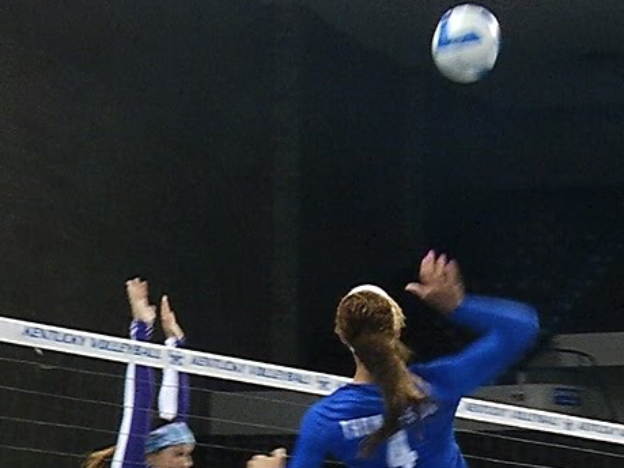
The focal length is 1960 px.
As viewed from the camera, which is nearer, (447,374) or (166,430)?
(447,374)

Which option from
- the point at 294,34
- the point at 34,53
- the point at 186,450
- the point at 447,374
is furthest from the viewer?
the point at 294,34

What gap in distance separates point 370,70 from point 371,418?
20.0 m

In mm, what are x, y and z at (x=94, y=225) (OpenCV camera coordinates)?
(-2258, -87, 20791)

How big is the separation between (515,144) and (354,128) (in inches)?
139

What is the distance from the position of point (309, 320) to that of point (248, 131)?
2442 millimetres

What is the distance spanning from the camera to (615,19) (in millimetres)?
22525

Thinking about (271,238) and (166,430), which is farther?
(271,238)

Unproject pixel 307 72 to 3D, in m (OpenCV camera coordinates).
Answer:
(-0.04, -1.91, 23.47)

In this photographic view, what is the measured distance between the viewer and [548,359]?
77.8 ft

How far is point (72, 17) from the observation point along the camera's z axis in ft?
66.2

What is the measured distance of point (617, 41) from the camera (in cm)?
2352

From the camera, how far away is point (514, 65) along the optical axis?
2466 cm

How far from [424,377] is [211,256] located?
17898mm

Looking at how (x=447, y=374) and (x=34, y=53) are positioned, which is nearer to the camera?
(x=447, y=374)

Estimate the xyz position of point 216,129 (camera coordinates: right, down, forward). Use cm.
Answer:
(-108, -119, 2274)

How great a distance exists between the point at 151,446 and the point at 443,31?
2.63 meters

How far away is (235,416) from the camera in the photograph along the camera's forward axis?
884 inches

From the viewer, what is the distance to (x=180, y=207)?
22139 mm

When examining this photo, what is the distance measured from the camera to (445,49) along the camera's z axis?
26.7 feet

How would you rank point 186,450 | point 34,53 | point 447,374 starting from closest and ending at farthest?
point 447,374
point 186,450
point 34,53

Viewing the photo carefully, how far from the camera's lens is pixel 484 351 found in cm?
490

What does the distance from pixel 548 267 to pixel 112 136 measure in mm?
7320
